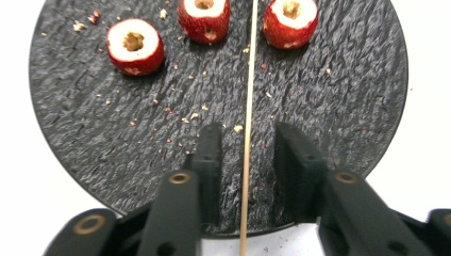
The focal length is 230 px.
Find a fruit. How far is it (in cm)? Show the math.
Position in the image: (135, 45)
Edges: (133, 18), (137, 74)
Size in the image = √((137 - 133)² + (74 - 18)²) = 56 px
True size ≈ 3.0 cm
Depth = focal length × true size / size in the image = 230 × 3.0 / 56 = 12.3 cm
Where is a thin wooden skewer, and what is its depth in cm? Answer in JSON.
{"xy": [245, 193], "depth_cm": 11.2}
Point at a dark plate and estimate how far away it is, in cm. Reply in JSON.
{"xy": [109, 130], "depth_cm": 12.1}
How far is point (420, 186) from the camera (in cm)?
13.2
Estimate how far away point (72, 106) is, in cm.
12.1
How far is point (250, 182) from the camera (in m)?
0.116
